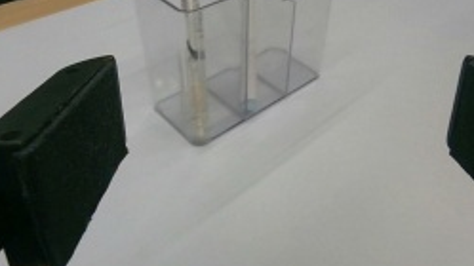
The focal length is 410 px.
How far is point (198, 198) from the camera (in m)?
0.25
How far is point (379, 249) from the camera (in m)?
0.22
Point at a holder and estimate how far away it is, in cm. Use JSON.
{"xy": [257, 27], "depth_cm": 25.7}
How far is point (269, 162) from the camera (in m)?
0.27
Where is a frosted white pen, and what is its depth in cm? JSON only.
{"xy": [193, 57], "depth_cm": 23.6}
